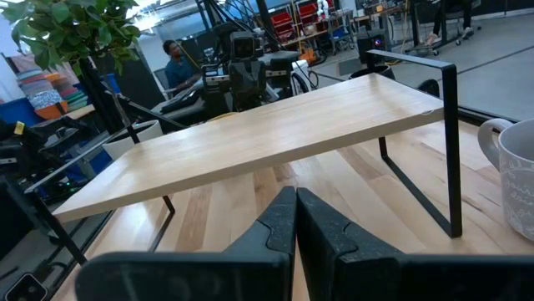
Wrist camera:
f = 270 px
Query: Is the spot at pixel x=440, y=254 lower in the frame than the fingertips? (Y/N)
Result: Y
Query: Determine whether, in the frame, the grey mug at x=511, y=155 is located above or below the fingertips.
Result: above
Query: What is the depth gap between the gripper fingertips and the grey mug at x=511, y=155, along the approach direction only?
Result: 0.113 m
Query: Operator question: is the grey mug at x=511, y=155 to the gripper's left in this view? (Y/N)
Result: N
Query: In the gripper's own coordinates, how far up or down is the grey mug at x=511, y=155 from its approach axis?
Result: down 0.025 m
